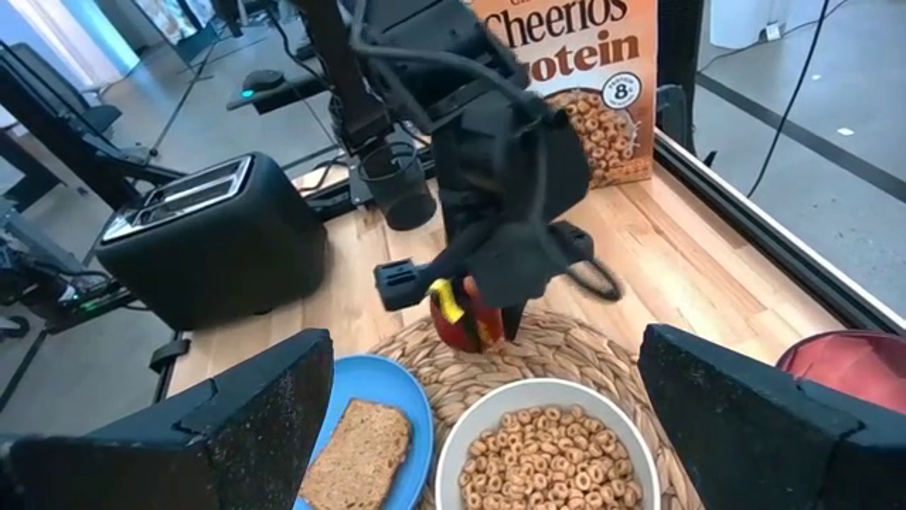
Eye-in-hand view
how much sideways and how much vertical for the gripper to target the small white bowl at pixel (532, 391)
(Unit: cm) Format: JSON Count left and up as positive.
Answer:
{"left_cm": -5.8, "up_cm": -17.6}
how much sideways and how much vertical for the gripper to target the round woven straw placemat at pixel (561, 349)
(Unit: cm) Format: JSON Count left and up as positive.
Answer:
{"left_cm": -10.2, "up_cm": -19.0}
What's the depth of the round woven straw placemat at pixel (561, 349) in this frame (cm)? Format: JSON
Answer:
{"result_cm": 45.8}
